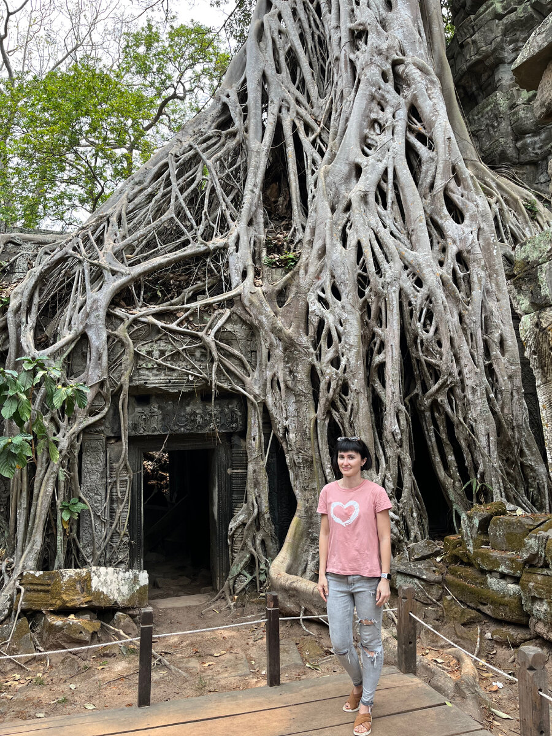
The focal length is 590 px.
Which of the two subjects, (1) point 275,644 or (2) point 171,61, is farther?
(2) point 171,61

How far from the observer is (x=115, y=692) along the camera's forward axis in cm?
370

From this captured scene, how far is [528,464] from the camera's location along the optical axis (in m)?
4.88

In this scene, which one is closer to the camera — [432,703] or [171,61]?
[432,703]

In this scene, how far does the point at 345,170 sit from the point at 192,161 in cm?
194

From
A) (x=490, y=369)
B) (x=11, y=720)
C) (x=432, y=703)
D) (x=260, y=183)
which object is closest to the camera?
(x=432, y=703)

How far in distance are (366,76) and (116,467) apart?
4598mm

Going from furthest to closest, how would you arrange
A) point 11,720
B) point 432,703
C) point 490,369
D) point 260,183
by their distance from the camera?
1. point 260,183
2. point 490,369
3. point 11,720
4. point 432,703

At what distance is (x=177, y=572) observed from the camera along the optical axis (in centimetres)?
679

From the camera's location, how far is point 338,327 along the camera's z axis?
17.0 ft

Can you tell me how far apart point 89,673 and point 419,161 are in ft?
17.6

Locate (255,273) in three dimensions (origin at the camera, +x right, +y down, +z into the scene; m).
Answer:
(-0.21, -0.96, 6.03)

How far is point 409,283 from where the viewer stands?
5.07 metres

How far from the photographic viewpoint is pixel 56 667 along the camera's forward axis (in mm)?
4066

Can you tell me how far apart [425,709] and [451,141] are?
16.5ft

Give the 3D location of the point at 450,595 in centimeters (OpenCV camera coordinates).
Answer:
(121, 158, 410)

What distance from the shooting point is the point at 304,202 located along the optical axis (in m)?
7.07

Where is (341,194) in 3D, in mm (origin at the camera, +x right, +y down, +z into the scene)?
(651, -1711, 5812)

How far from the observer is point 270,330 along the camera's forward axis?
5391 millimetres

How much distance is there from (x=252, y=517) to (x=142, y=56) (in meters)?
9.45

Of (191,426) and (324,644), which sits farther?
(191,426)

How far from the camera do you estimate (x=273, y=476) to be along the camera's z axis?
18.5 feet

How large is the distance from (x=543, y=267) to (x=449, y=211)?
356 centimetres
